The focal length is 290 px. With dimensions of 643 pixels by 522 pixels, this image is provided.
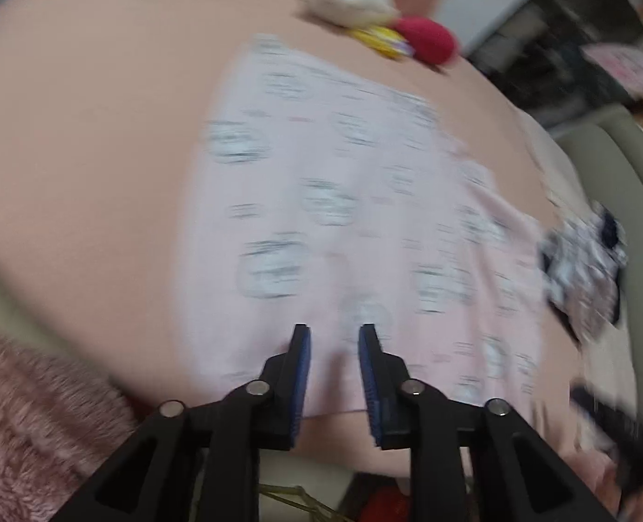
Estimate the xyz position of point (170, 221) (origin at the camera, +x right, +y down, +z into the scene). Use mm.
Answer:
(-92, -24, 157)

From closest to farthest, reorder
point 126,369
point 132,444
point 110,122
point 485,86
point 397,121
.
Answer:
point 132,444 < point 126,369 < point 110,122 < point 397,121 < point 485,86

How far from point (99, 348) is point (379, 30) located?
2.112 feet

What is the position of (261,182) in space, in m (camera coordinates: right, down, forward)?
(-0.042, -0.054, 0.192)

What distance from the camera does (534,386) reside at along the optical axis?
24.2 centimetres

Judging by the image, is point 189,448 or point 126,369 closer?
point 189,448

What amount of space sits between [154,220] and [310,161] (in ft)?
0.415

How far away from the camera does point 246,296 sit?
15.8 centimetres

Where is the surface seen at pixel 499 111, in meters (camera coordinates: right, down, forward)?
(0.587, -0.498, 0.724)

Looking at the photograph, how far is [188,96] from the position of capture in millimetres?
200

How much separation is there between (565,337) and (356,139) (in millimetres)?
460

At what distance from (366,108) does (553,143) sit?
1273mm

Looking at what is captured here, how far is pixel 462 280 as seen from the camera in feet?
0.789

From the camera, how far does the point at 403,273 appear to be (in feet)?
0.691

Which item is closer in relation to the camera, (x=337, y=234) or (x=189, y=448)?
(x=189, y=448)

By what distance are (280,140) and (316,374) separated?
0.176 meters

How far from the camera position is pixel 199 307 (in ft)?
0.479

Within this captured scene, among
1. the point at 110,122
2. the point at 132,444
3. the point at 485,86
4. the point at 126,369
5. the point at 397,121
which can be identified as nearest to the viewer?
the point at 132,444

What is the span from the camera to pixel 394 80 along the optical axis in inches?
15.66

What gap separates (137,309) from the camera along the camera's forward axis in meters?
0.130

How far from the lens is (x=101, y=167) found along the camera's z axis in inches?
5.77

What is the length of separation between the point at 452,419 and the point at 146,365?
0.458 ft

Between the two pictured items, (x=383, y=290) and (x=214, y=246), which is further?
(x=383, y=290)
